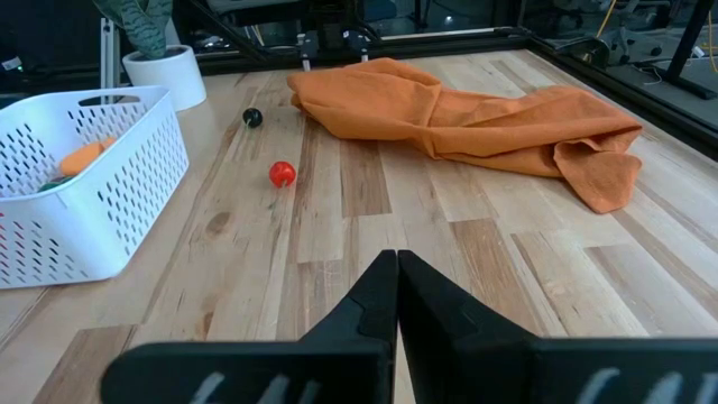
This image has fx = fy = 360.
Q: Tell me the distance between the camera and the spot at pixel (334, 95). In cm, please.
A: Around 47.3 cm
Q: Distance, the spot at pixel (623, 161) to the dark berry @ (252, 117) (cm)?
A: Around 42.1 cm
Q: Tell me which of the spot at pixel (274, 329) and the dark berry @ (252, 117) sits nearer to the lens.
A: The spot at pixel (274, 329)
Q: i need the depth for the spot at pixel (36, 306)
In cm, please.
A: Around 25.9 cm
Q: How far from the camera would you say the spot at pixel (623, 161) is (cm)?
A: Around 34.2 cm
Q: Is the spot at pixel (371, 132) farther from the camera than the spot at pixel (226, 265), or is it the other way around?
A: The spot at pixel (371, 132)
